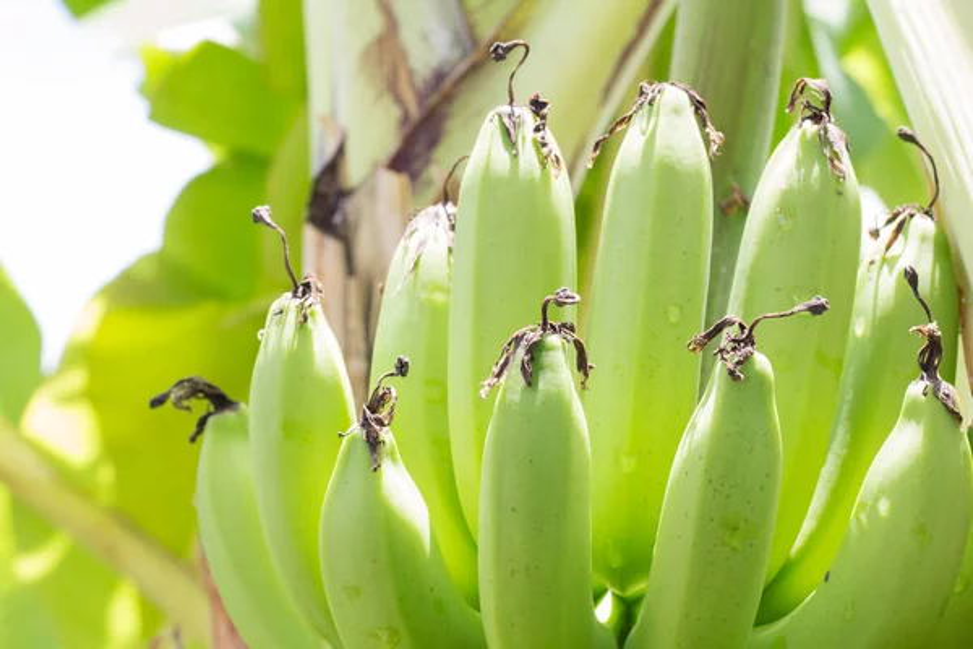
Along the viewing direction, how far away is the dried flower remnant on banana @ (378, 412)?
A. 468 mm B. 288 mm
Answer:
A
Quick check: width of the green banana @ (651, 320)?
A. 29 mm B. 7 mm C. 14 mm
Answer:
A
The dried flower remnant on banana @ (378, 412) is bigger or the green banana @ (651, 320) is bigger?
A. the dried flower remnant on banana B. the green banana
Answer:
B
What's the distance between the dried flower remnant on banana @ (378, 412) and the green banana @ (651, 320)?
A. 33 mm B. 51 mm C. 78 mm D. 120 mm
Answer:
C
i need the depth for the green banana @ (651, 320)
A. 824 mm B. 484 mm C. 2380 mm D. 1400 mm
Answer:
B
